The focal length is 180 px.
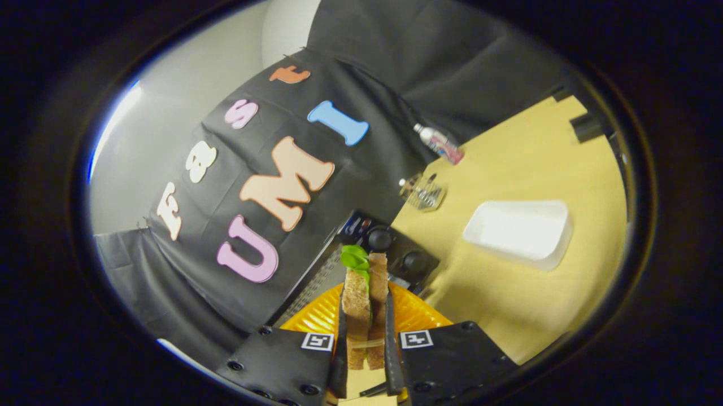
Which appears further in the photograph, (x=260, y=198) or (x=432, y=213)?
(x=260, y=198)

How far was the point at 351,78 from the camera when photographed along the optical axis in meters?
0.803

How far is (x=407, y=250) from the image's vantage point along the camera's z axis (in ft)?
0.858

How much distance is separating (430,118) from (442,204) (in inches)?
27.63

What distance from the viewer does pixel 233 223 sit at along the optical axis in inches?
27.38

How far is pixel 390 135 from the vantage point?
83.5 cm

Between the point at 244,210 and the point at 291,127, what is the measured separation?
501 mm

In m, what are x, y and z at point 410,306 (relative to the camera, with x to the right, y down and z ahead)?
(0.027, 0.065, 0.093)

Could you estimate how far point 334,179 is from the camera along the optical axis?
0.798 m

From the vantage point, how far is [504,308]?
0.129 metres

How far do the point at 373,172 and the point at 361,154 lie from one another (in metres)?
0.118

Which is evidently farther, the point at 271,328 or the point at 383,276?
the point at 383,276

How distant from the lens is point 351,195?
808 millimetres

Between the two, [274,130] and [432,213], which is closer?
[432,213]

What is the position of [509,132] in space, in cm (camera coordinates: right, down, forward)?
(37.1, -23.1, 32.2)

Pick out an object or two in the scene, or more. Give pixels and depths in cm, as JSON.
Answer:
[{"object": "tan table", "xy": [508, 293], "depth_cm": 13.8}, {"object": "orange ridged plate", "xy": [418, 316], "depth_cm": 8.3}, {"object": "sandwich", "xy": [364, 293], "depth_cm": 10.3}, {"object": "white tray", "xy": [519, 231], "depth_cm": 15.5}, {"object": "bottle", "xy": [440, 142], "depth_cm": 50.9}, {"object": "toaster oven", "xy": [390, 248], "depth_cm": 25.8}]

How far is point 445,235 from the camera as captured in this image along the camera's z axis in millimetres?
352

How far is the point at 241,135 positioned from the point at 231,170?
8.74 inches
